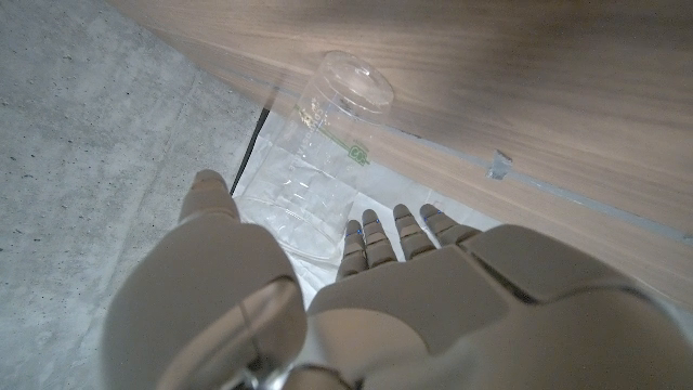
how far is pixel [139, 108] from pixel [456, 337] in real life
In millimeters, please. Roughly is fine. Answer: 873 mm
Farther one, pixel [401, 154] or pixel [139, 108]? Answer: pixel [139, 108]
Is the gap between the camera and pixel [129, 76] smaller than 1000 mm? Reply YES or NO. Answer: YES
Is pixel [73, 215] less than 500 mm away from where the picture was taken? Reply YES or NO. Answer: NO
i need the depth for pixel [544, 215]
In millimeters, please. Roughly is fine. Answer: 259 mm
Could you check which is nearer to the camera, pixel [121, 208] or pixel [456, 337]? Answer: pixel [456, 337]
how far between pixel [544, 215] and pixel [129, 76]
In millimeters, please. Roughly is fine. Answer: 895 mm
